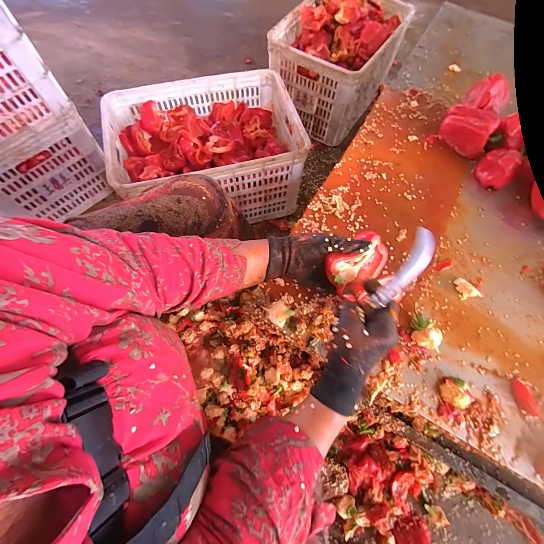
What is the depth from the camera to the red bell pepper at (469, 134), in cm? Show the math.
Edge pixels: (489, 110), (461, 156)
Physical size parallel to the image plane ≈ 11.3 cm
Size in pixels = √((489 - 461)² + (156 - 110)²) = 54 px
Focal length ≈ 280 px
Distance = focal length × physical size / size in pixels = 280 × 11.3 / 54 = 58.6 cm
